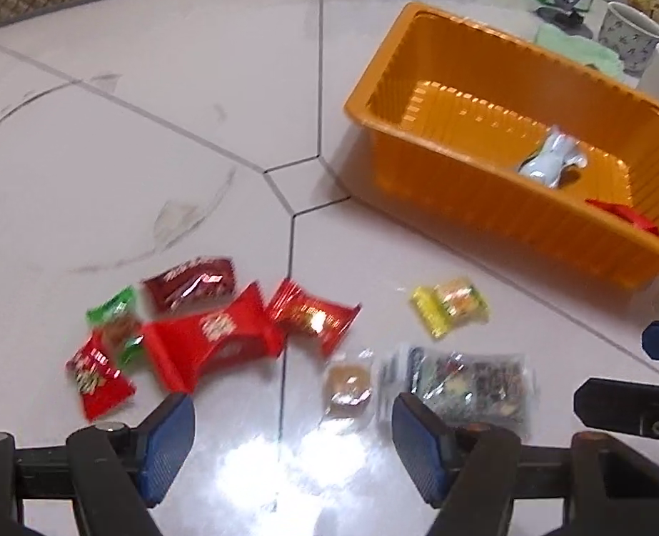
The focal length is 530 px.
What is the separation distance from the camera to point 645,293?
0.355 metres

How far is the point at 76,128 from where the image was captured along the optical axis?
36.8cm

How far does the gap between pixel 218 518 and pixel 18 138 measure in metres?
0.316

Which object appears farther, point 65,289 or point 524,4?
point 524,4

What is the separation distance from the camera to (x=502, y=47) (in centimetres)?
42.6

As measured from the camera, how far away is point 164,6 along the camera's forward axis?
502 mm

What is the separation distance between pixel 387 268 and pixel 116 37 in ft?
1.152

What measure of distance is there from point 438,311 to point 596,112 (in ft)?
0.907

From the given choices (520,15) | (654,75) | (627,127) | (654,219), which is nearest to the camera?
(654,219)

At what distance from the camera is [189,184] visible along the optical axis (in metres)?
0.348

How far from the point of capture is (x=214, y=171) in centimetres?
35.9

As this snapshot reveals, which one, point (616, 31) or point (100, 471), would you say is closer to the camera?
point (100, 471)

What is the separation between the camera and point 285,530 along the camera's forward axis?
228 mm

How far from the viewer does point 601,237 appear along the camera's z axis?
0.318 metres

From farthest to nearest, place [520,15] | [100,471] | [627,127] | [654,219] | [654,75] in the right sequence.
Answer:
[520,15]
[654,75]
[627,127]
[654,219]
[100,471]

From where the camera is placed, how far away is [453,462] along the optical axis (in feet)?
0.320

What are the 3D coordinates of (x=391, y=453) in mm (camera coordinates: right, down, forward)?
(32, 94, 259)

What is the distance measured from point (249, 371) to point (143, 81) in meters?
0.278

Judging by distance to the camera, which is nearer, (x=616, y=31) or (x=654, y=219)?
(x=654, y=219)

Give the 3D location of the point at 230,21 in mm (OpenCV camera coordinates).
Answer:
(-97, -251, 494)

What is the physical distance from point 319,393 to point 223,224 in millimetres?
126

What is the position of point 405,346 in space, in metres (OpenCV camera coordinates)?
(0.043, 0.044, 0.296)
